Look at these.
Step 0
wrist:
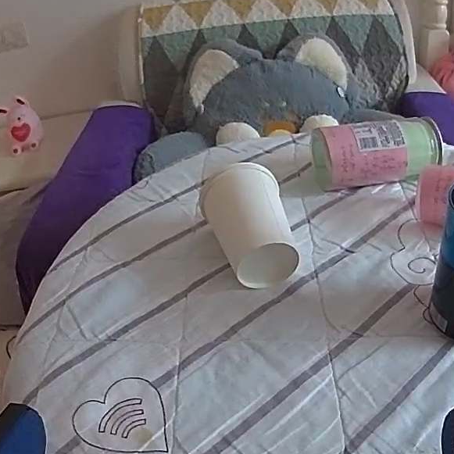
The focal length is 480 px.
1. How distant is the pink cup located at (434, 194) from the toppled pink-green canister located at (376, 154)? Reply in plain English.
Close to 81 millimeters.
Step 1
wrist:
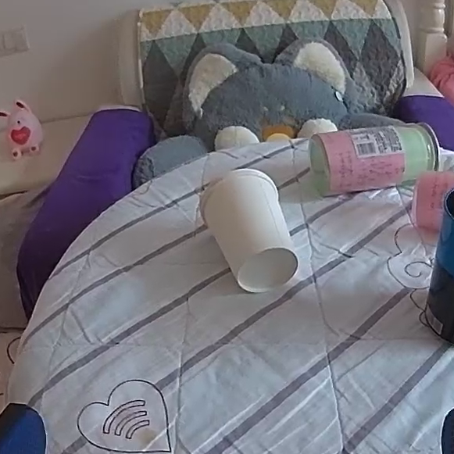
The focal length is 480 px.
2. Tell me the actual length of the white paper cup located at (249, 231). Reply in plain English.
108 millimeters, roughly.
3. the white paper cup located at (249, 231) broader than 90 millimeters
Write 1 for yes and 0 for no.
0
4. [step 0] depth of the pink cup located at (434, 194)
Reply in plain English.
415 millimeters from the camera.
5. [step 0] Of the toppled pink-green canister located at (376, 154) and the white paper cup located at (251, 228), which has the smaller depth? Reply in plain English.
That would be the white paper cup.
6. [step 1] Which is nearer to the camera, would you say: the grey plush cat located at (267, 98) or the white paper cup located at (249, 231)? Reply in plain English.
That would be the white paper cup.
